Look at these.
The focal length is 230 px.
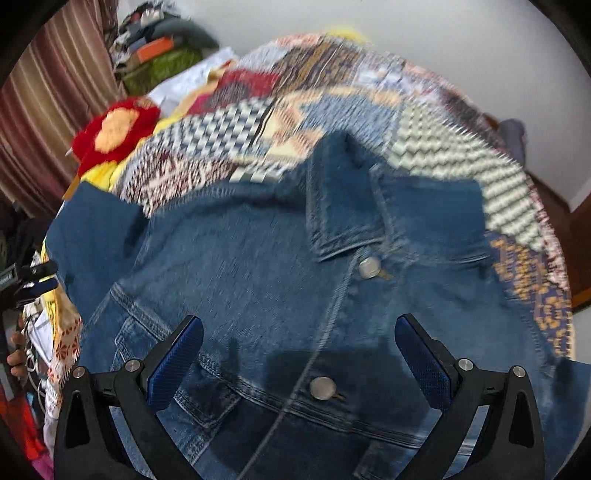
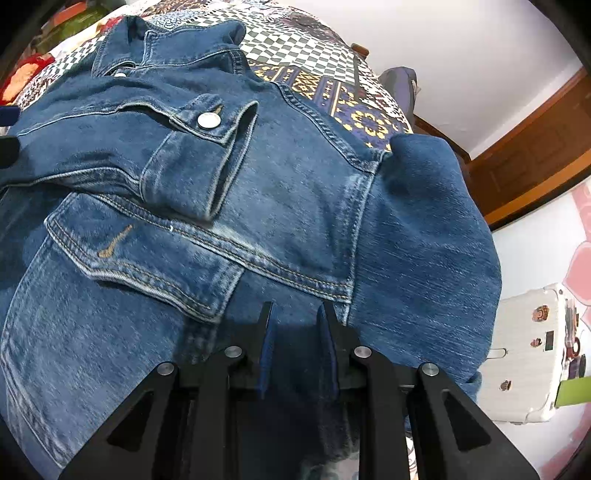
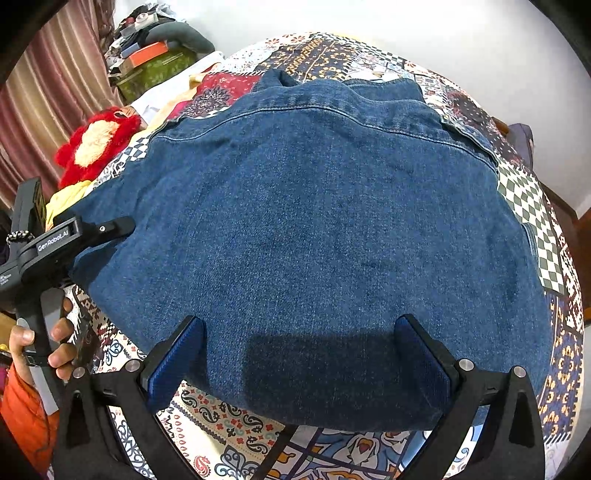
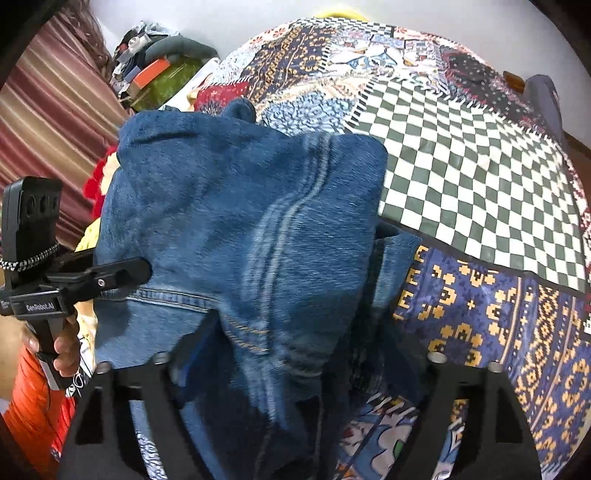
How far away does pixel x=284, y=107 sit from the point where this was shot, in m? 0.213 m
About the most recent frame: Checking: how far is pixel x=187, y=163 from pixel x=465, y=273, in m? 0.193 m
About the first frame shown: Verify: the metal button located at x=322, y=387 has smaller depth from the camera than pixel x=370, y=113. yep
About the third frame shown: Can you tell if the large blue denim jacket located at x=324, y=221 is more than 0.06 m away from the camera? yep
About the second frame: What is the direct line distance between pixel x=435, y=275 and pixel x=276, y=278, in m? 0.093 m
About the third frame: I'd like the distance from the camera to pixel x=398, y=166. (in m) 0.134 m
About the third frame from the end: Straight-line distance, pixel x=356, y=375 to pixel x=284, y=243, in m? 0.097 m
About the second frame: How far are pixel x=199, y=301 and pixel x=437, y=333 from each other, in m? 0.129 m
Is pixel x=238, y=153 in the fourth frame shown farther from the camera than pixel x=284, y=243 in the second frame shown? nope
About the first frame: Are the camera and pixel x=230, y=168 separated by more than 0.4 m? nope
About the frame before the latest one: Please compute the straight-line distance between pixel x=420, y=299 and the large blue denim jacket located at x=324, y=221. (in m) 0.066 m
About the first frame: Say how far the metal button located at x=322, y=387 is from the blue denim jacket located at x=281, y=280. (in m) 0.087 m
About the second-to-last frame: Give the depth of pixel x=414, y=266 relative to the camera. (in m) 0.109 m
